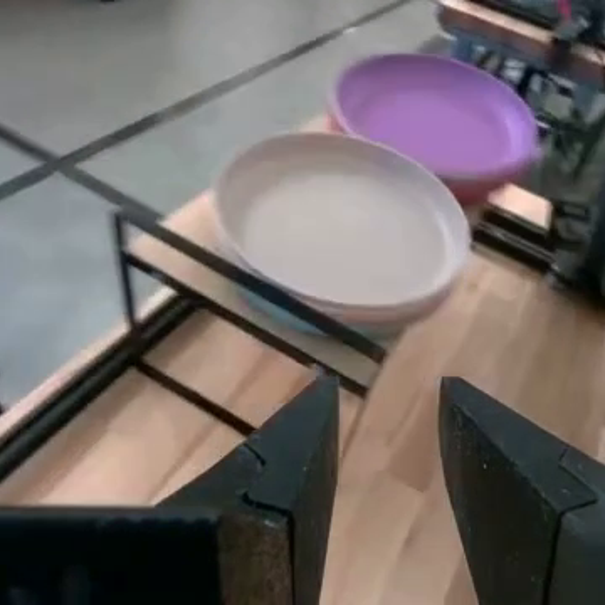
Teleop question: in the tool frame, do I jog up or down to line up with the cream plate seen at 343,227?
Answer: Down.
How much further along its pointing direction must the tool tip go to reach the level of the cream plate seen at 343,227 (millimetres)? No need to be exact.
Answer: 308mm.
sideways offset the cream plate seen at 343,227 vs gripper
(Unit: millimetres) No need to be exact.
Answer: 13mm left.
